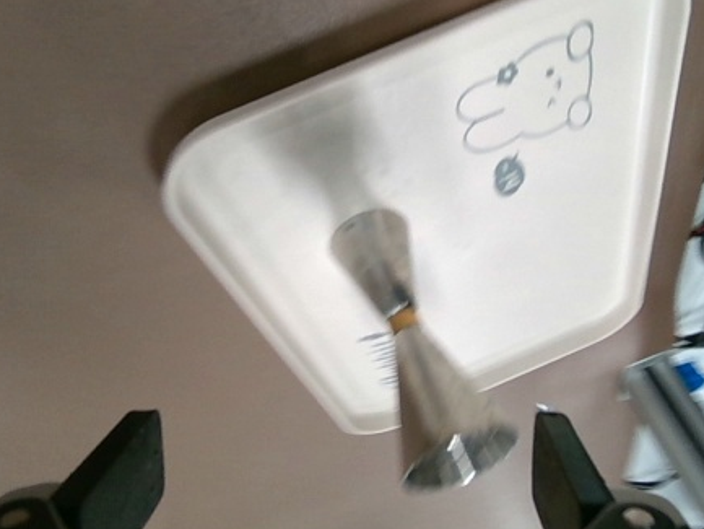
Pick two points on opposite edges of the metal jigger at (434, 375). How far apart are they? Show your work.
Actual size ≈ 12.3 cm
Edges: (384, 209), (467, 482)
Size in pixels = √((467 - 384)² + (482 - 209)²) = 285 px
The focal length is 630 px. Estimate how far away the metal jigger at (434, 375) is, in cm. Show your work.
Depth = focal length · actual size / size in pixels = 630 · 12.3 / 285 = 27.2 cm
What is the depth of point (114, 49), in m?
0.20
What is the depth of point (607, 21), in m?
0.26
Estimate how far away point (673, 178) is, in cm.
36.3
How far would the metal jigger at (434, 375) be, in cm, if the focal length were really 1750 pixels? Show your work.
Depth = focal length · actual size / size in pixels = 1750 · 12.3 / 285 = 75.5 cm
